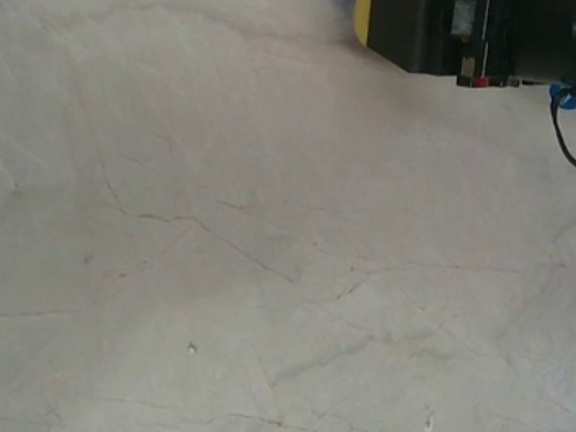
Find the distance between the surface at <237, 387> and the surface at <346, 326>.

69 mm

Find the distance between the surface at <188, 277> and the surface at <286, 95>.

121 mm

Find the distance between the surface at <77, 64> and the surface at <377, 318>.

201 mm

Give the depth of the surface at <237, 387> relative to the camera.

299 mm

Give me the range from the camera to the surface at <346, 326>.

337 mm

